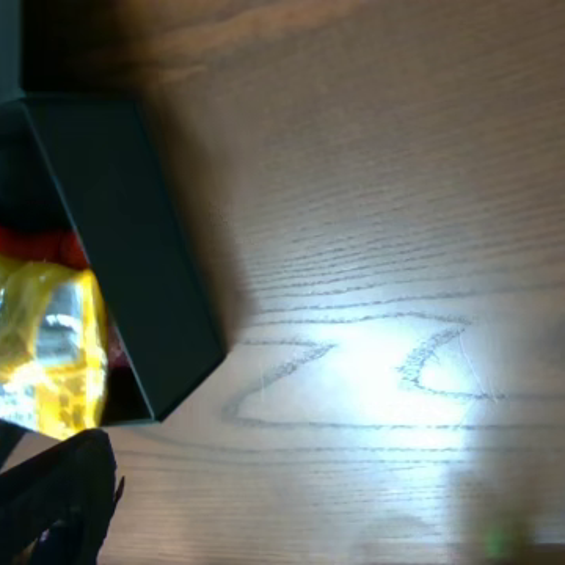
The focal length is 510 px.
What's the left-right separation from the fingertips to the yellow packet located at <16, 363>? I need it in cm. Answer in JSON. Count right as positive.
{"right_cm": -18.3}

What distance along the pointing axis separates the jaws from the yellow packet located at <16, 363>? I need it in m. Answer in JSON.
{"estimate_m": 0.155}

